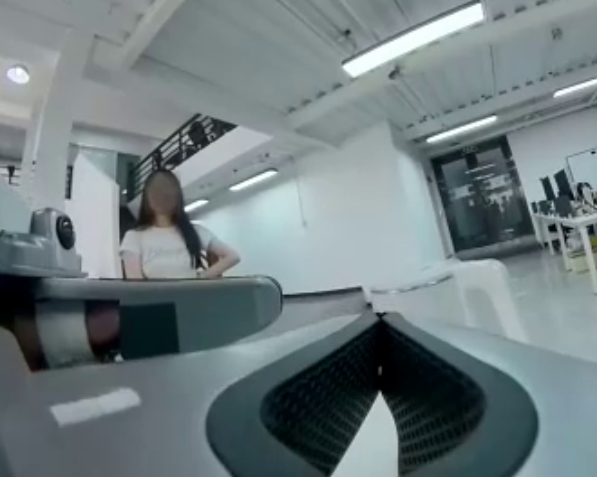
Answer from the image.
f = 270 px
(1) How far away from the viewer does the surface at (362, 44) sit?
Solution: 212 centimetres.
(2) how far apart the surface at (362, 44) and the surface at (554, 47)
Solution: 260 centimetres.
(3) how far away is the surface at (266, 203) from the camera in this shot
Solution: 536 centimetres.
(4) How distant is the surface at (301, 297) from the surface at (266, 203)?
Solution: 185 centimetres.
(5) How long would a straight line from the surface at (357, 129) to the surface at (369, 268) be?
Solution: 224 centimetres.
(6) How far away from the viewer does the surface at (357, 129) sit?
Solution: 410 centimetres.
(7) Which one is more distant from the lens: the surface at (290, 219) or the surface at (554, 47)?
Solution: The surface at (290, 219).
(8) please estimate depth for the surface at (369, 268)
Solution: 421 centimetres.
